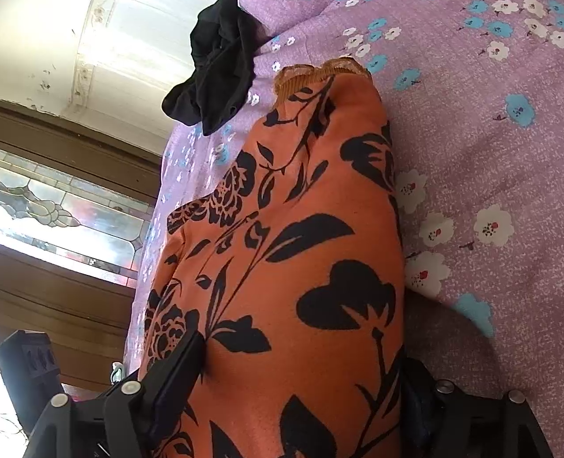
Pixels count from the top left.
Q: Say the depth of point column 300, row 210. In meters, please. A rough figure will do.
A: 0.10m
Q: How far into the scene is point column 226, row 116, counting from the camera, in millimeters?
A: 427mm
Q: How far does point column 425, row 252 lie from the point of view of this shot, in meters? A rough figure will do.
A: 0.11m
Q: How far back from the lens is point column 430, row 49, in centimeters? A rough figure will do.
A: 14cm
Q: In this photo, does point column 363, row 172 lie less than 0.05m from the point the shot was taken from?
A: no
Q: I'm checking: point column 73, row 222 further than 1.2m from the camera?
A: no
